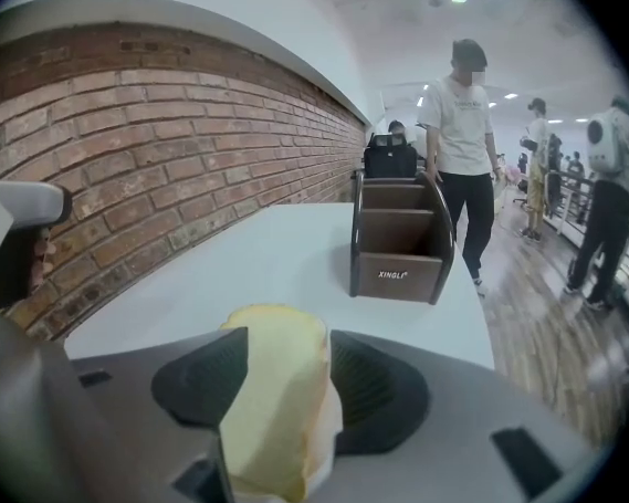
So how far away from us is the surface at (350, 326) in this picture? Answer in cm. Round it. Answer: ~16 cm
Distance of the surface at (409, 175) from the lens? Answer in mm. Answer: ~1434 mm
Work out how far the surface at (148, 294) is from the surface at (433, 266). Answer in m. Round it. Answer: ~0.45 m
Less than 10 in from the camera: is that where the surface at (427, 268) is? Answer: yes
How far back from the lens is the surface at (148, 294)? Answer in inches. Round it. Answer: ~9 in
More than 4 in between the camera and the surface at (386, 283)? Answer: yes
